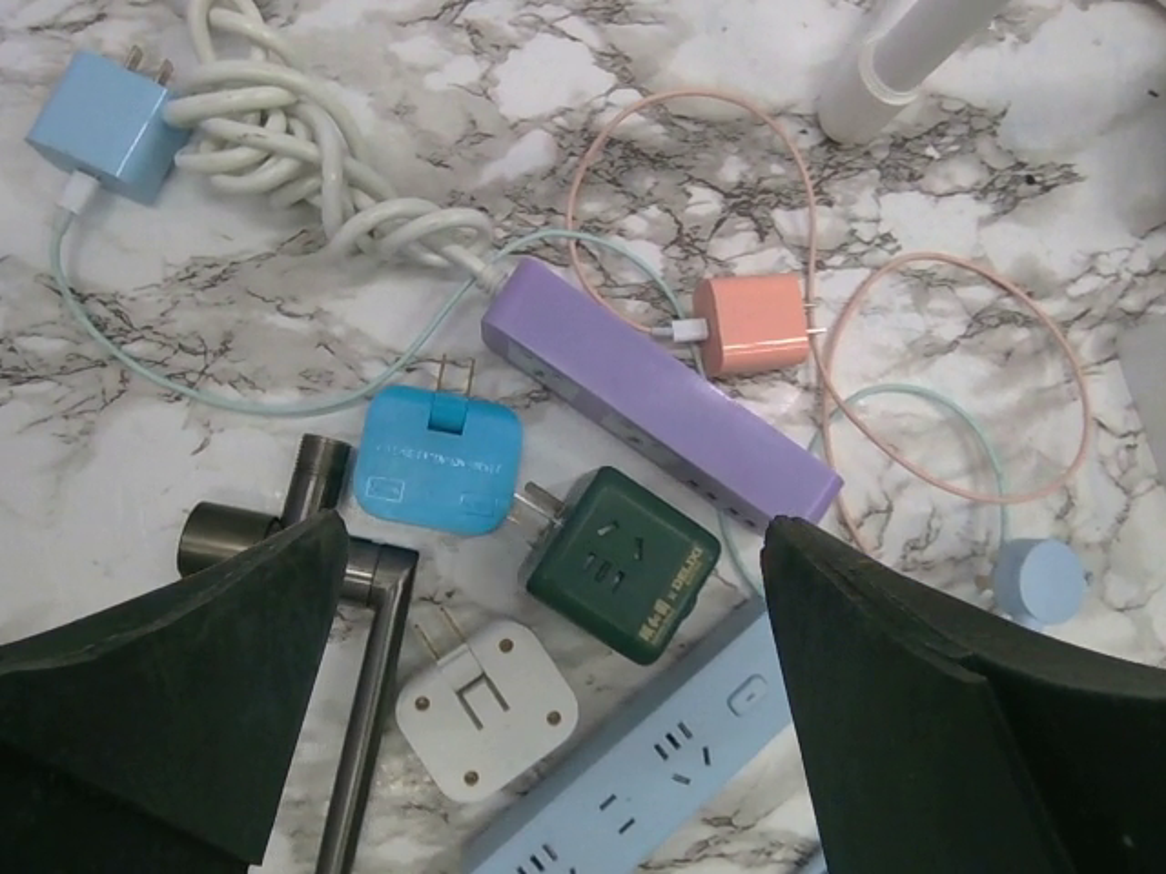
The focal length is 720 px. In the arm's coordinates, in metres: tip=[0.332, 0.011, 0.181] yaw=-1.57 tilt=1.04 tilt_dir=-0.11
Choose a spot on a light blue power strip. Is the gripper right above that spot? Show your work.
Light blue power strip: pixel (675, 745)
Going straight down, the gripper lands at: (506, 545)
Offset right in the picture ≈ 0.067 m
Offset up in the picture ≈ -0.081 m
Picture right, in the arm's axes = (cos(yaw), sin(yaw)) = (cos(-1.57), sin(-1.57)) = (0.001, -1.000)
Picture up, in the arm's axes = (-sin(yaw), cos(yaw)) = (1.000, 0.001)
Move = offset right · picture right + offset up · picture up = 0.067 · (0.001, -1.000) + (-0.081) · (1.000, 0.001) = (-0.081, -0.067) m
Goal = tip + move = (0.332, 0.011) + (-0.081, -0.067) = (0.251, -0.056) m
Distance to move = √((-0.081)² + (-0.067)²) = 0.105 m
Lined up (within 0.02 m)? 0.105 ≥ 0.02, so no
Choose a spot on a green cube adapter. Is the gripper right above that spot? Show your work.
Green cube adapter: pixel (622, 563)
Going straight down, the gripper lands at: (506, 545)
Offset right in the picture ≈ 0.039 m
Offset up in the picture ≈ -0.008 m
Picture right, in the arm's axes = (cos(yaw), sin(yaw)) = (cos(-1.57), sin(-1.57)) = (0.001, -1.000)
Picture up, in the arm's axes = (-sin(yaw), cos(yaw)) = (1.000, 0.001)
Move = offset right · picture right + offset up · picture up = 0.039 · (0.001, -1.000) + (-0.008) · (1.000, 0.001) = (-0.008, -0.039) m
Goal = tip + move = (0.332, 0.011) + (-0.008, -0.039) = (0.324, -0.028) m
Distance to move = √((-0.008)² + (-0.039)²) = 0.040 m
Lined up (within 0.02 m)? 0.040 ≥ 0.02, so no
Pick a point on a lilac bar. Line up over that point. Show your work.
Lilac bar: pixel (565, 341)
Going straight down, the gripper lands at: (506, 545)
Offset right in the picture ≈ 0.018 m
Offset up in the picture ≈ 0.077 m
Picture right, in the arm's axes = (cos(yaw), sin(yaw)) = (cos(-1.57), sin(-1.57)) = (0.001, -1.000)
Picture up, in the arm's axes = (-sin(yaw), cos(yaw)) = (1.000, 0.001)
Move = offset right · picture right + offset up · picture up = 0.018 · (0.001, -1.000) + 0.077 · (1.000, 0.001) = (0.077, -0.018) m
Goal = tip + move = (0.332, 0.011) + (0.077, -0.018) = (0.409, -0.007) m
Distance to move = √(0.077² + (-0.018)²) = 0.079 m
Already lined up (within 0.02 m)? 0.079 ≥ 0.02, so no
